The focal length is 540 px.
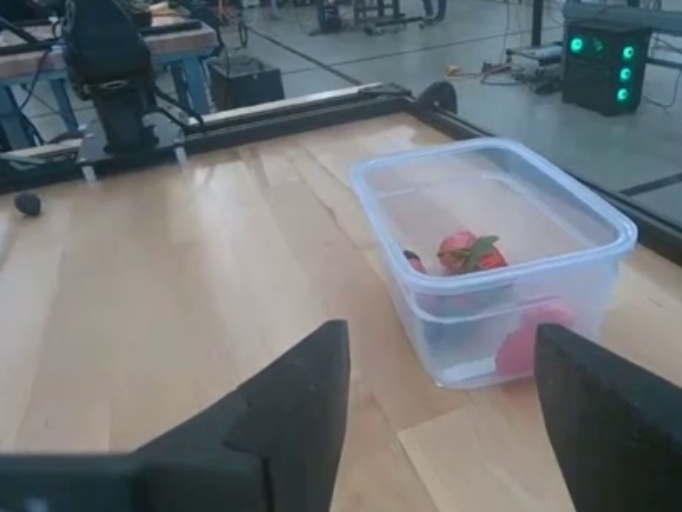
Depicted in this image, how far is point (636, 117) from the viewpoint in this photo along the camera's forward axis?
327.2cm

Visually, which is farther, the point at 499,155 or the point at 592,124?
the point at 592,124

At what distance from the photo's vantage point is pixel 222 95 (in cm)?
253.6

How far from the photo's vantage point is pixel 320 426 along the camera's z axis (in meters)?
0.084

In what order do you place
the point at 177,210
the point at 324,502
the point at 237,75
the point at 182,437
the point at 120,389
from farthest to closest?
the point at 237,75 → the point at 177,210 → the point at 120,389 → the point at 324,502 → the point at 182,437

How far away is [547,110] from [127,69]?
348.6 cm

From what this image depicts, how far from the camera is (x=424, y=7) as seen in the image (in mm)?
4953

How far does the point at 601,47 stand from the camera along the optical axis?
325.0cm

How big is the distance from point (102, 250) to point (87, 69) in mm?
234

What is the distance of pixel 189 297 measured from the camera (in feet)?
1.366

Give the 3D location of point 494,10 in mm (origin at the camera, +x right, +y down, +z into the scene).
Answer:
(1409, -2243, 4917)

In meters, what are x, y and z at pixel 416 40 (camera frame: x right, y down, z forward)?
(0.660, -1.869, 4.736)

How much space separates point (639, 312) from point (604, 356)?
0.969 ft

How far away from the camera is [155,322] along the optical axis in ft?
1.288

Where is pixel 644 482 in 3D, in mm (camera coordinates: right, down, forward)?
(38, 29, 64)

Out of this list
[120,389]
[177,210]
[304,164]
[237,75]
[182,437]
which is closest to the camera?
[182,437]

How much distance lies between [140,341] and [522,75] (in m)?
4.098

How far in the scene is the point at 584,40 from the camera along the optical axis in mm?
3317

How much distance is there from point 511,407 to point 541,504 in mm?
59

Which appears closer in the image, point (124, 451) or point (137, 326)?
point (124, 451)

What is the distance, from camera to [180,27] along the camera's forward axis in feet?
6.460

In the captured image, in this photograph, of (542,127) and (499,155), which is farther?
(542,127)

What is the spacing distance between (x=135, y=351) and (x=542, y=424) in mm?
257
